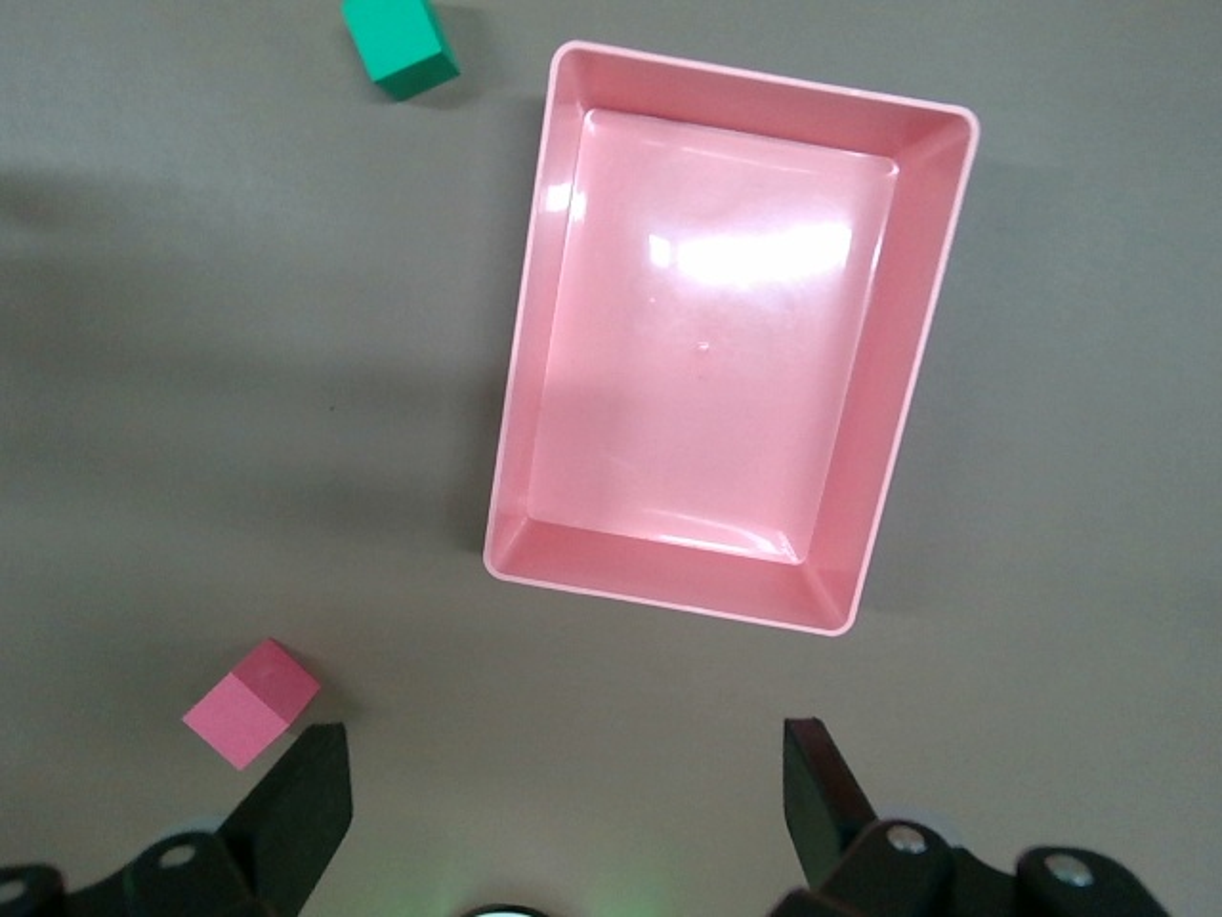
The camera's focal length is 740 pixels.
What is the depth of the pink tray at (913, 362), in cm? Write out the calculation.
True size ≈ 32.5 cm
Edge pixels: (675, 608), (768, 77)
Size in the image = √((768 − 675)² + (608 − 77)²) = 539 px
Depth = focal length × true size / size in the image = 740 × 32.5 / 539 = 44.6 cm
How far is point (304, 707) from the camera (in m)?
0.58
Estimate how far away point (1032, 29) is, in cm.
47.8
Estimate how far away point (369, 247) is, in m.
0.53
